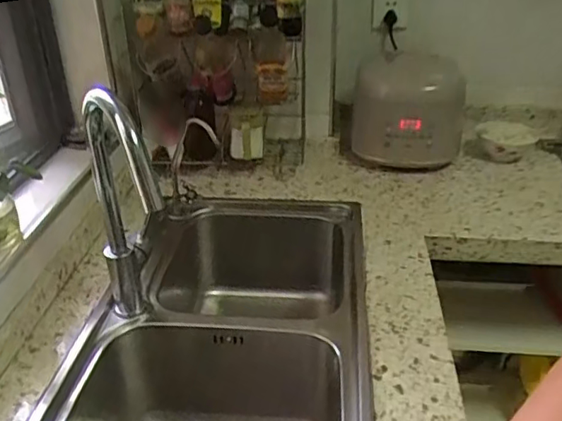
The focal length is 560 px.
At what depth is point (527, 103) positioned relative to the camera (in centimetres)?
140.3

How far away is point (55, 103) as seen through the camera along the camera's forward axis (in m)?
1.086

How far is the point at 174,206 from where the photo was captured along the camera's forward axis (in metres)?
1.052

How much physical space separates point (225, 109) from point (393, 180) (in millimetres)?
377

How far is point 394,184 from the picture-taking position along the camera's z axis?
1173 millimetres

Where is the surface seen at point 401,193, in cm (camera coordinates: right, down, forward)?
(24.5, -3.4, 114.3)

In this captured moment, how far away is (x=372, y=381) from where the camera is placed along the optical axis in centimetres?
71.0

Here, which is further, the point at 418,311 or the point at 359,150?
the point at 359,150

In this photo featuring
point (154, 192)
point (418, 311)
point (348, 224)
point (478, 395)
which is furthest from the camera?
point (478, 395)

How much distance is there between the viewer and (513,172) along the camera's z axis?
1227 millimetres

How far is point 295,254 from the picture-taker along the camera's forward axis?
3.620 feet

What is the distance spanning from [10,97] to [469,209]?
88.2 cm

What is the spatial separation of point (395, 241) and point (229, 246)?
332 mm

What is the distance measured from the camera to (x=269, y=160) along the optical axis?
119.5 centimetres

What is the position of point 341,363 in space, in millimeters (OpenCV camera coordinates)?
(79, 200, 738)

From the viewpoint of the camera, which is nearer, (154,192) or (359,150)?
(154,192)

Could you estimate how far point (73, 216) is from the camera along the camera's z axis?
0.914 metres

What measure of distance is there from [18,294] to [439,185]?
79.7 centimetres

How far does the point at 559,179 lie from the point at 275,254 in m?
0.622

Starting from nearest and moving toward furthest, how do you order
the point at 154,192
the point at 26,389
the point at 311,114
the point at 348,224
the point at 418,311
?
the point at 154,192 → the point at 26,389 → the point at 418,311 → the point at 348,224 → the point at 311,114

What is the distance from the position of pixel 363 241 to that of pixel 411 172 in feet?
0.835

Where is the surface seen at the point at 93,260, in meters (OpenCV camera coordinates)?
(-0.313, 0.083, 0.943)

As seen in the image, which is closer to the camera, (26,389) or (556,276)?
(26,389)
